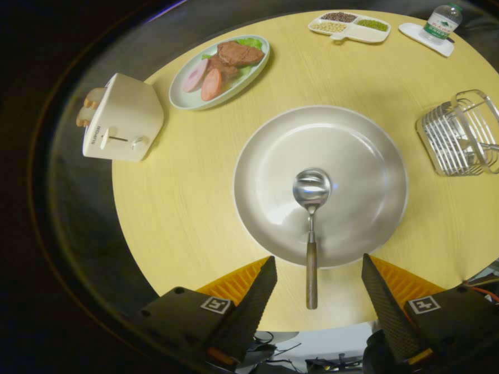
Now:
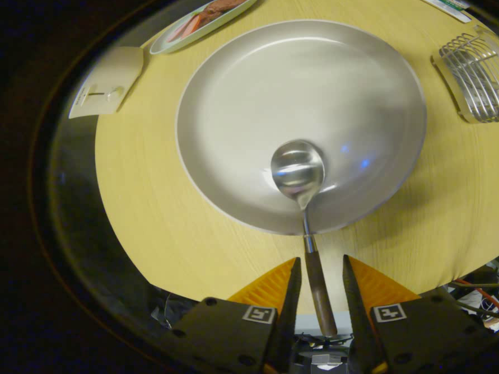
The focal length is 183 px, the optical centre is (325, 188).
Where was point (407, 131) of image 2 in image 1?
[399, 196]
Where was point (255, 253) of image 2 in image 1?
[297, 286]
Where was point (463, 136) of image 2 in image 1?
[441, 187]
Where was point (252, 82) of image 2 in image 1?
[286, 163]
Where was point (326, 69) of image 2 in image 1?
[340, 152]
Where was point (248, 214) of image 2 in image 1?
[297, 259]
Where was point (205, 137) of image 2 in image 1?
[254, 205]
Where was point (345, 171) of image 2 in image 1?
[360, 226]
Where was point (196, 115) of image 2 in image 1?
[244, 187]
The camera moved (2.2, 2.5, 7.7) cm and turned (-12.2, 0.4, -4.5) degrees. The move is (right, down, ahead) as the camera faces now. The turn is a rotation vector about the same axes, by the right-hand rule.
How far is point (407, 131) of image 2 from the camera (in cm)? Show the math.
Match in image 1: (399, 196)
Lens distortion: too large to triangulate
Estimated depth ≈ 12.7 cm
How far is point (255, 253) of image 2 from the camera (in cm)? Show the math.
Match in image 1: (297, 286)
Lens distortion: too large to triangulate
Estimated depth ≈ 17.0 cm
